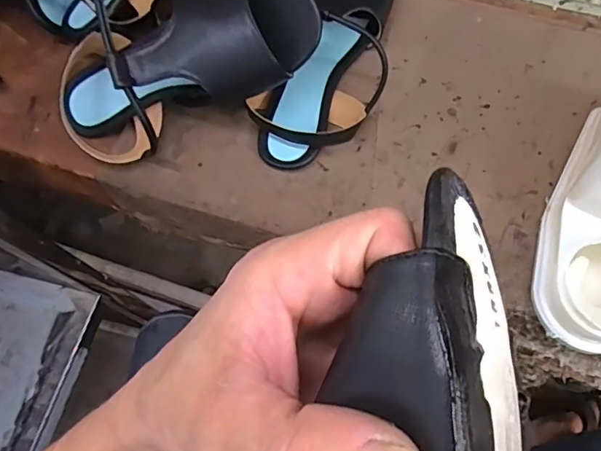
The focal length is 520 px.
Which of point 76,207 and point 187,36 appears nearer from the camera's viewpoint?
point 187,36

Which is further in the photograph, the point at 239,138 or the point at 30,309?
the point at 30,309

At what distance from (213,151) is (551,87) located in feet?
0.995

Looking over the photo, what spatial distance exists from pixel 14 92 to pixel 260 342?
1.473 ft

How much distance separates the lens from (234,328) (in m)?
0.153

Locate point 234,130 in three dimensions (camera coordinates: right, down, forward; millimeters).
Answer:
(-55, -81, 462)

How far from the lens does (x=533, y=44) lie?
472 millimetres

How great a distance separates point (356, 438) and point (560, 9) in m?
0.502

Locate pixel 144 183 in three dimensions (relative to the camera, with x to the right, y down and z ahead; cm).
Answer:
(-12.9, -3.5, 45.8)

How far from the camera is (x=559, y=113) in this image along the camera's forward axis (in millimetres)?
444

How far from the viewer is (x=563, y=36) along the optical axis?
0.471 m

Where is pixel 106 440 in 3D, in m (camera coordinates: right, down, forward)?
(-0.071, 0.080, 0.201)

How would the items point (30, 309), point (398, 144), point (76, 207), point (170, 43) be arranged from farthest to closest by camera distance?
point (76, 207), point (30, 309), point (398, 144), point (170, 43)

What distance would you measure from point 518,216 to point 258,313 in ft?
1.053

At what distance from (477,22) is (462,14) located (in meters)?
0.016

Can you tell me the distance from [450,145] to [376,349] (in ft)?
1.109

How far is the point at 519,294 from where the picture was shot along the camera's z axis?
15.14 inches

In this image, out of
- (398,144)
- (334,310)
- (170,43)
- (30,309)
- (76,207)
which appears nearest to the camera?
(334,310)

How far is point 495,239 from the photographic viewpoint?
15.87 inches

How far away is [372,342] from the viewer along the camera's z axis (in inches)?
5.40

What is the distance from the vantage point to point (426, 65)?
1.553 feet

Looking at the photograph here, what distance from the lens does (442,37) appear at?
48.4 centimetres

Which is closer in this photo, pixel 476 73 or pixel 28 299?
pixel 476 73
